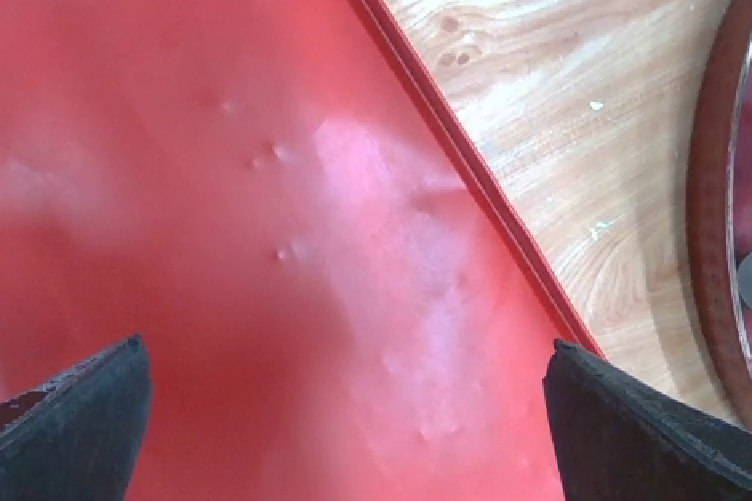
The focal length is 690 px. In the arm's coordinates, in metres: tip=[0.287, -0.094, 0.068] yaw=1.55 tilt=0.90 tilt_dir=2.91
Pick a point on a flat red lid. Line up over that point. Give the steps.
Flat red lid: at (143, 204)
Going straight down, the gripper lands at: (295, 327)
Error right in the picture ~ -0.045 m
Error up in the picture ~ 0.035 m
Picture right, in the arm's axes = (cos(yaw), sin(yaw)) = (cos(1.55), sin(1.55)) = (0.021, 1.000)
Picture up, in the arm's axes = (-sin(yaw), cos(yaw)) = (-1.000, 0.021)
Move = error right * picture right + error up * picture up = -0.045 * (0.021, 1.000) + 0.035 * (-1.000, 0.021) = (-0.036, -0.044) m
Target = tip + move = (0.287, -0.094) + (-0.036, -0.044) = (0.251, -0.138) m
Distance to move = sqrt((-0.036)**2 + (-0.044)**2) = 0.057 m
Lined up before the move (within 0.02 m)? 0.057 >= 0.02, so no
